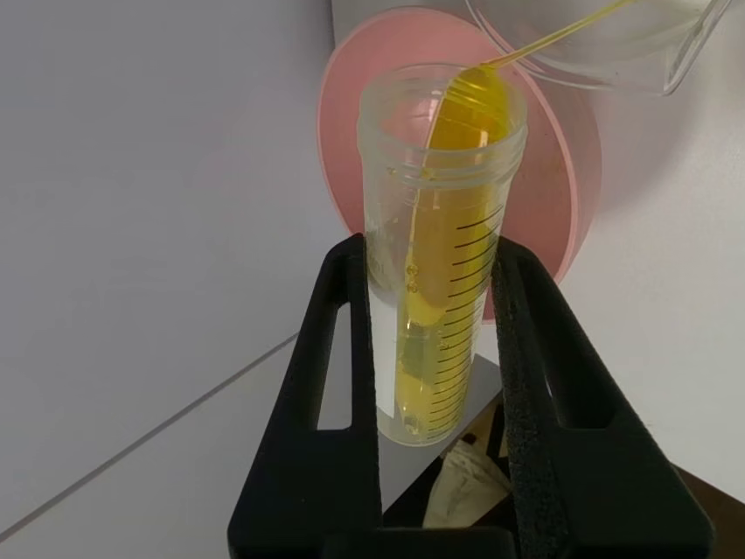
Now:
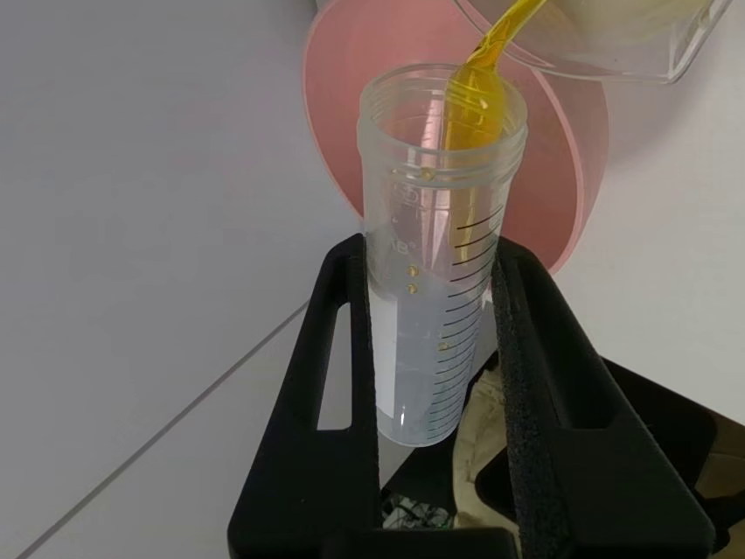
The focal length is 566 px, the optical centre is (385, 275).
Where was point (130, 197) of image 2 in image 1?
[140, 200]
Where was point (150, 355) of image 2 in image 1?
[136, 363]
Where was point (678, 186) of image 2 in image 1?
[664, 233]
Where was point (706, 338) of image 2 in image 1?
[688, 388]
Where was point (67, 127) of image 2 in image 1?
[92, 123]
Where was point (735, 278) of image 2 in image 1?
[717, 326]
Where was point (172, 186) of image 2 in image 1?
[182, 196]
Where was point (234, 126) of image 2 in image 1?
[248, 148]
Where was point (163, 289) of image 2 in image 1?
[158, 297]
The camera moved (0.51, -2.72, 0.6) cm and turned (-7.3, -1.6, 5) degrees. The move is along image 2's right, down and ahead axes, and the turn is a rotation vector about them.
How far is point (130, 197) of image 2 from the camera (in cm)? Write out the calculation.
In image 1: (140, 200)
Lens distortion: small
With the camera's turn undone = (140, 200) rotated by (7.3, 1.6, -5) degrees = (144, 148)
Disparity in y = 148 - 197 = -49 px
Pixels from centre = 148 - 275 = -127 px
Depth = (focal length * move down - pixels from centre * move ahead) / disparity = (566 * (-2.72) - (-127) * 0.6) / (-49) = (-1539.52 - (-76.2)) / (-49) = -1463.32 / (-49) = 29.9 cm
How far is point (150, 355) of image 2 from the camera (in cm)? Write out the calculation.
In image 1: (136, 363)
Lens distortion: small
With the camera's turn undone = (136, 363) rotated by (7.3, 1.6, -5) degrees = (163, 310)
Disparity in y = 310 - 355 = -45 px
Pixels from centre = 310 - 275 = 35 px
Depth = (focal length * move down - pixels from centre * move ahead) / disparity = (566 * (-2.72) - 35 * 0.6) / (-45) = (-1539.52 - 21) / (-45) = -1560.52 / (-45) = 34.7 cm
